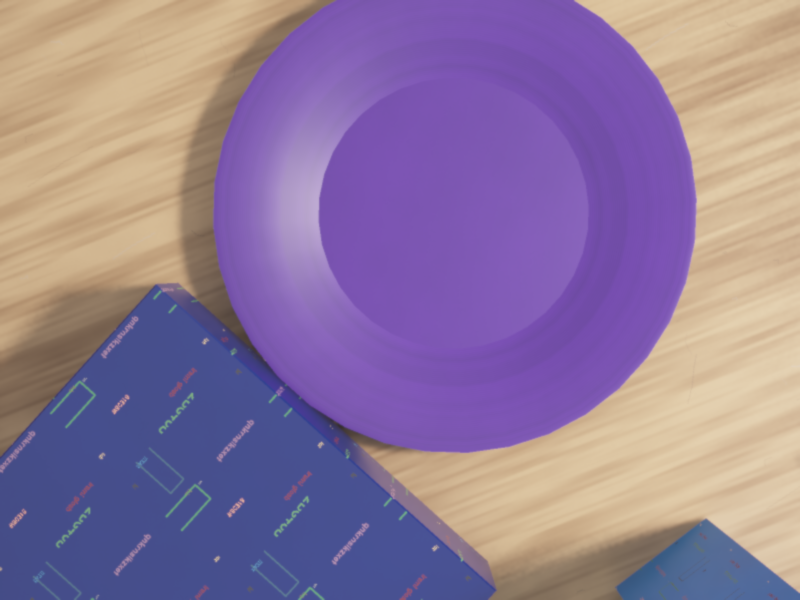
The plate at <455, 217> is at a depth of 57.5 centimetres.
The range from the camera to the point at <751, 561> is 50.1 centimetres.
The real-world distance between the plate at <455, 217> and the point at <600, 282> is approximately 7.9 centimetres.
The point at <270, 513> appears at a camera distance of 52.7 centimetres.
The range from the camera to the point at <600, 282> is 57.1 centimetres.
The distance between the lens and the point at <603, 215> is 57.3 centimetres.
